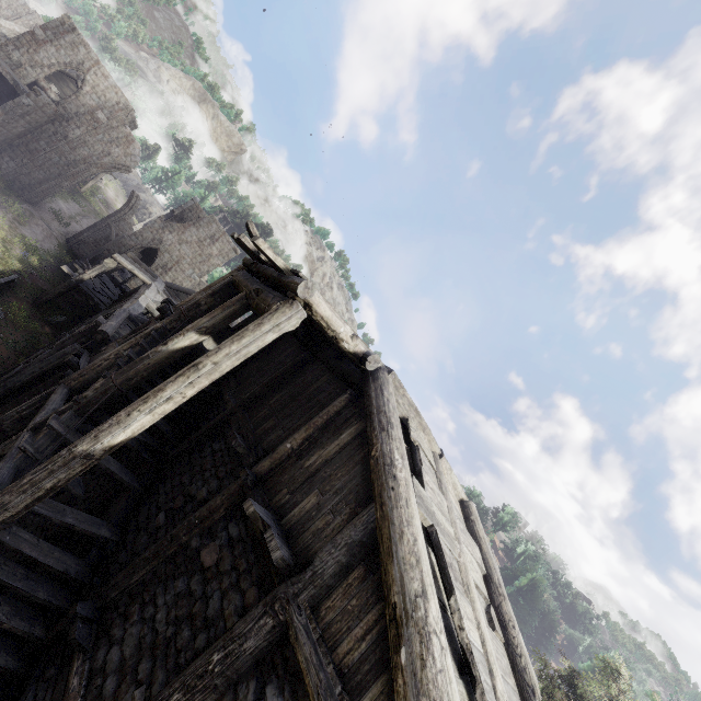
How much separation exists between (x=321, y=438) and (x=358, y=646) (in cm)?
310

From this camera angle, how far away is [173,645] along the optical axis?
4.35m

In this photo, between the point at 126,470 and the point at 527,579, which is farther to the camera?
the point at 527,579

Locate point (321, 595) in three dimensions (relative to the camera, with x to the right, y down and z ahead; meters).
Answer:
(-0.33, 2.81, 4.03)

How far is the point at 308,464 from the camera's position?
585 cm

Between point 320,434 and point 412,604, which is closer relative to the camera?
point 412,604

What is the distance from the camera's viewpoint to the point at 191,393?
5.37m

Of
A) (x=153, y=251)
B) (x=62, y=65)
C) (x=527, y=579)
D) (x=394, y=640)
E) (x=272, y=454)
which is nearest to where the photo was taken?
(x=394, y=640)

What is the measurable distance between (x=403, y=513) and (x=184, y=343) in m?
5.45

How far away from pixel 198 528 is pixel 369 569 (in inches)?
126

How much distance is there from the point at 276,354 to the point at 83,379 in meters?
4.64

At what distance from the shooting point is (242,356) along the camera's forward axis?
5.58 m

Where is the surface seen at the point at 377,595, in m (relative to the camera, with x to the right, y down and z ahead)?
(0.29, 2.65, 3.80)

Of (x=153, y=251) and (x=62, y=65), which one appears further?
(x=153, y=251)

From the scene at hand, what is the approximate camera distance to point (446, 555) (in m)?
5.40

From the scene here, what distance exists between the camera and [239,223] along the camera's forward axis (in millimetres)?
76062

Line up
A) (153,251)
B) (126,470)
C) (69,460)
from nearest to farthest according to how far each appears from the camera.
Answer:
(69,460) < (126,470) < (153,251)

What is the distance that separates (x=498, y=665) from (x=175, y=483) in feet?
21.1

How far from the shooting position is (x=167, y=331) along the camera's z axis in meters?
8.80

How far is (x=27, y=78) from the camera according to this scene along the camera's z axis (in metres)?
24.2

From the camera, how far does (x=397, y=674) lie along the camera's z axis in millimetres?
3066

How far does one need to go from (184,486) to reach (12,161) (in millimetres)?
32002

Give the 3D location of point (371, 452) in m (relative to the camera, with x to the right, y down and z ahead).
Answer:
(0.32, 1.52, 5.21)
